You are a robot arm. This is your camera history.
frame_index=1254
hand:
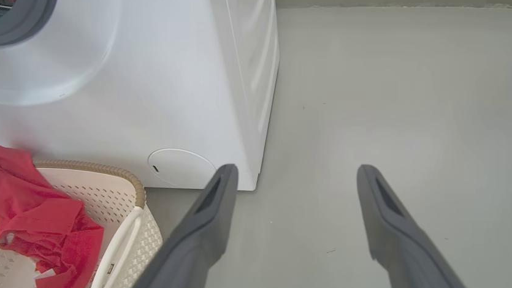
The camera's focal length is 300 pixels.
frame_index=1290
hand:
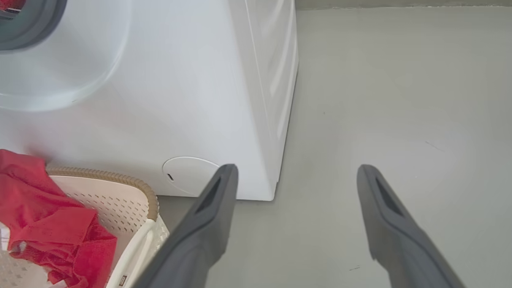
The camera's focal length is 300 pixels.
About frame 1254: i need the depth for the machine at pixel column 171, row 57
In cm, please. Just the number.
34

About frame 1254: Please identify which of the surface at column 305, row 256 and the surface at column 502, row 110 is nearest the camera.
surface at column 305, row 256

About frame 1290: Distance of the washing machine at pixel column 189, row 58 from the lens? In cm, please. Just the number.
31

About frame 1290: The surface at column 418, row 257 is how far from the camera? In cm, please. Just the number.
7

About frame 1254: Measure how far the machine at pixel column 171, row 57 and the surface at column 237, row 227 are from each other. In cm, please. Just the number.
30

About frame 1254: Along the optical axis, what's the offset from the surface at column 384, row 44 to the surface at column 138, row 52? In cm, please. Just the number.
-50

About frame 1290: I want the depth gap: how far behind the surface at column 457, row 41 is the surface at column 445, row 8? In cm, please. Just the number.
13

